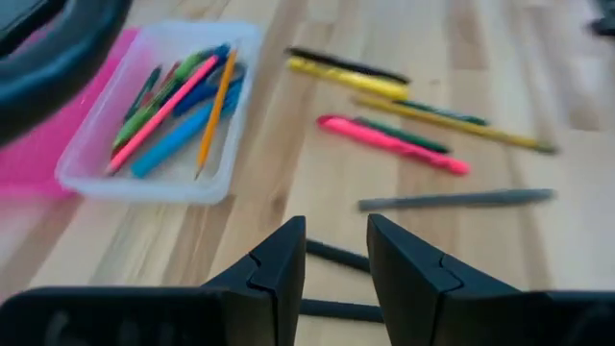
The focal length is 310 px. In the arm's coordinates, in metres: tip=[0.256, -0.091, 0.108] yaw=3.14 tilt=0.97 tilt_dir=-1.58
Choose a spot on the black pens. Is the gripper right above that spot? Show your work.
Black pens: pixel (327, 255)
Going straight down, the gripper lands at: (325, 309)
Offset right in the picture ≈ 0.002 m
Offset up in the picture ≈ 0.037 m
Picture right, in the arm's axes = (cos(yaw), sin(yaw)) = (cos(3.14), sin(3.14)) = (-1.000, 0.002)
Picture up, in the arm's axes = (-sin(yaw), cos(yaw)) = (-0.002, -1.000)
Move = offset right × picture right + offset up × picture up = 0.002 × (-1.000, 0.002) + 0.037 × (-0.002, -1.000) = (-0.002, -0.037) m
Target = tip + move = (0.256, -0.091) + (-0.002, -0.037) = (0.254, -0.128) m
Length of the move = √((-0.002)² + (-0.037)²) = 0.037 m
Lined up (within 0.02 m)? 0.037 ≥ 0.02, so no
